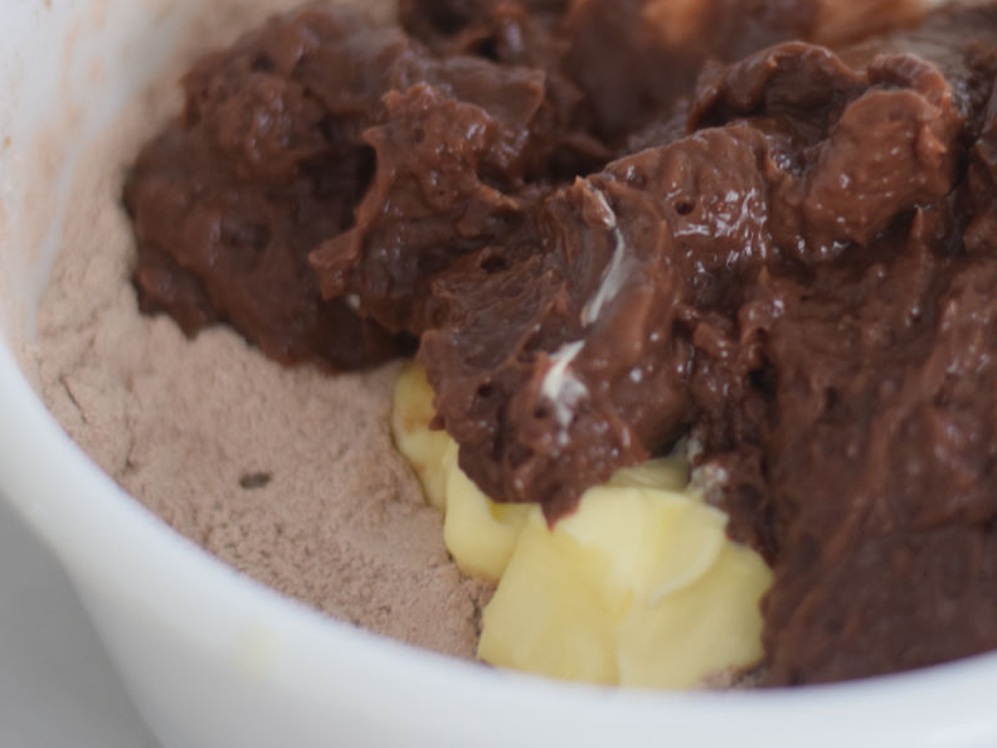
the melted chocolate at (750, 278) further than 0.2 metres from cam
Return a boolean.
true
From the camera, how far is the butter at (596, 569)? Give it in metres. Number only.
0.248
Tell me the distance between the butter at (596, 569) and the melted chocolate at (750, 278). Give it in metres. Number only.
0.040
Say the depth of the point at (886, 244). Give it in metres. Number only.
0.260
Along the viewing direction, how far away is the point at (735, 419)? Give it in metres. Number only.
0.255
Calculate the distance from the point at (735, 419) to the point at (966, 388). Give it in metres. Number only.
0.029
